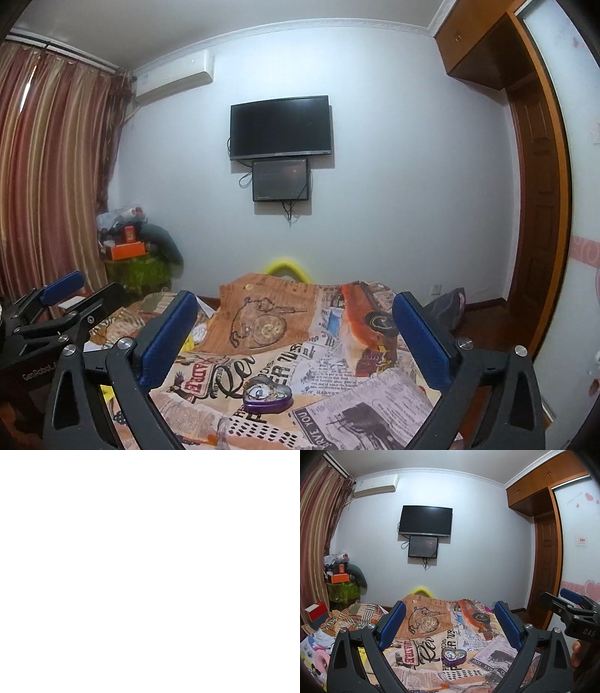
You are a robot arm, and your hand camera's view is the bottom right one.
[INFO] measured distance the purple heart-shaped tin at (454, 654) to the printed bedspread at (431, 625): 37.6 centimetres
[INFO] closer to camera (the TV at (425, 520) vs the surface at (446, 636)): the surface at (446, 636)
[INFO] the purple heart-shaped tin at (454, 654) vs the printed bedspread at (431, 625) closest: the purple heart-shaped tin
